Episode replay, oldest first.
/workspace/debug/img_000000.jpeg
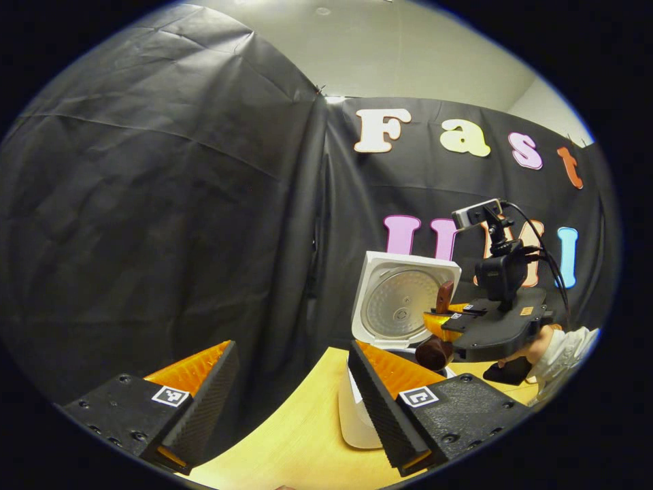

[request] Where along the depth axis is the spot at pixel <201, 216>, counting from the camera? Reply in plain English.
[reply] Roughly 367 millimeters from the viewpoint.
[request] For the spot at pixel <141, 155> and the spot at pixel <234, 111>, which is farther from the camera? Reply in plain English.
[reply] The spot at pixel <234, 111> is more distant.
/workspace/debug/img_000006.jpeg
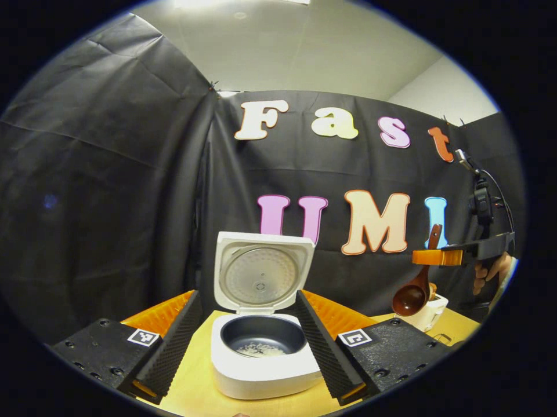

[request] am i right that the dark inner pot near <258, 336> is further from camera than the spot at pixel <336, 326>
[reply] yes
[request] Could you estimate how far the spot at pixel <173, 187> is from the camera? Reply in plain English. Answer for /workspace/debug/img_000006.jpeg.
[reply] Roughly 648 millimeters from the viewpoint.
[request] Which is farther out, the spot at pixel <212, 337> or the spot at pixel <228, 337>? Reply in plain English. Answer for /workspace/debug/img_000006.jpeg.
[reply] The spot at pixel <228, 337>, by depth.
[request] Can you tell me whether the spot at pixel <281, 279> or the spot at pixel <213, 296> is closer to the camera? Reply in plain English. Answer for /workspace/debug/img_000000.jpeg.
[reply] The spot at pixel <213, 296>.
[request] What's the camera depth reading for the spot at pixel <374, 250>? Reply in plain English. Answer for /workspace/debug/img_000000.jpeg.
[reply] Somewhere near 894 millimeters.
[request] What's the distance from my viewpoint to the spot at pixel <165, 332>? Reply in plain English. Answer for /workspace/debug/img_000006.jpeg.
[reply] The camera is 66 millimeters from the spot at pixel <165, 332>.
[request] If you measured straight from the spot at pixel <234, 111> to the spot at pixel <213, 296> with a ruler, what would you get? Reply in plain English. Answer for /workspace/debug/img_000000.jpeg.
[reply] 493 millimeters
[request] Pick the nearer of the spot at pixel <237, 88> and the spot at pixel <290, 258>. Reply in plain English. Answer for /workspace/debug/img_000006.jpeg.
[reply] Should be the spot at pixel <290, 258>.
